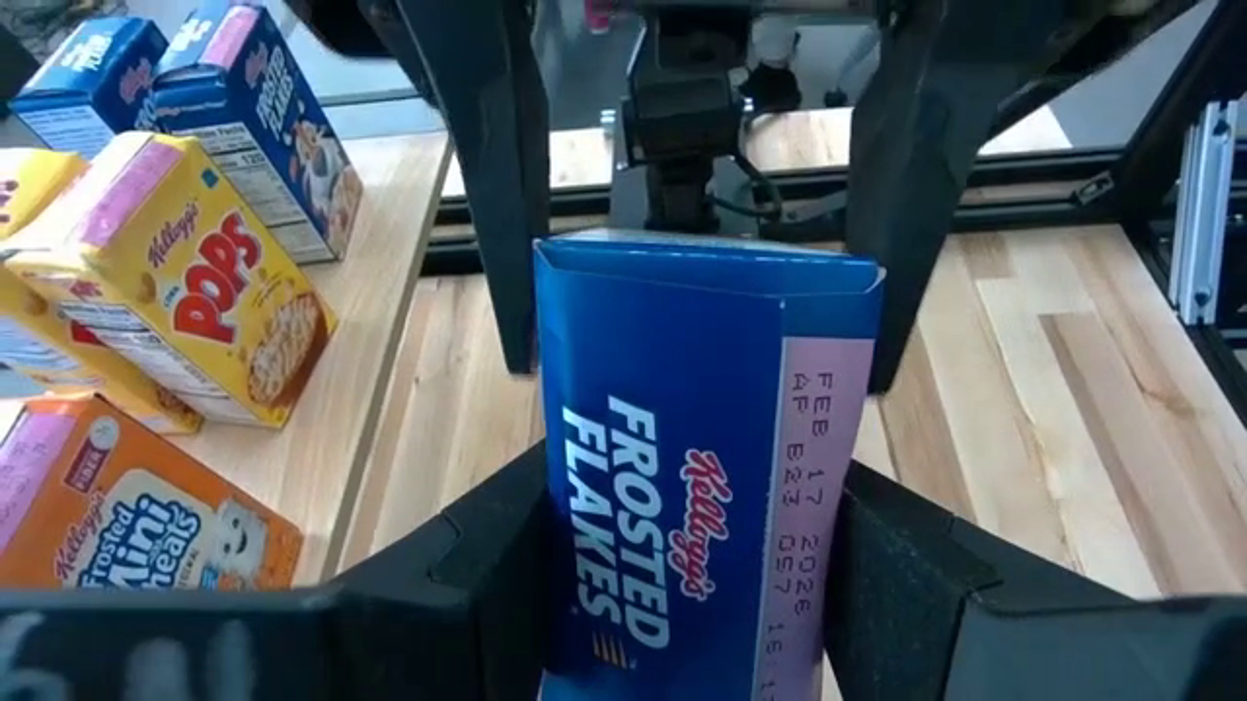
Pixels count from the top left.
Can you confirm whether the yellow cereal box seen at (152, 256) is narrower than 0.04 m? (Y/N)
N
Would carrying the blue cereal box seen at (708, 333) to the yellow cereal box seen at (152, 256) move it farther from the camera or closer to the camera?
farther
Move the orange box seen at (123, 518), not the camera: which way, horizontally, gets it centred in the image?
right
